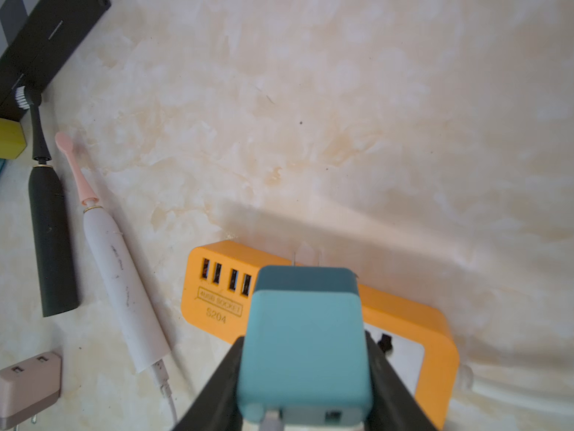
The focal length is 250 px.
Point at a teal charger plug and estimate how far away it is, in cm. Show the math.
Location: (303, 371)
Endpoints: (243, 344), (366, 348)
Size in the image = √((366 − 243)² + (348 − 344)²) = 123 px
Physical size ≈ 3.8 cm
Depth = focal length × physical size ÷ size in the image = 250 × 3.8 ÷ 123 = 7.7 cm
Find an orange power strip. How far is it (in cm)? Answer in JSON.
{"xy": [225, 264], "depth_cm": 15.1}
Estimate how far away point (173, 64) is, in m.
0.198
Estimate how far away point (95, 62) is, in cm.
22.8
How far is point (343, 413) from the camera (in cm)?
7.0
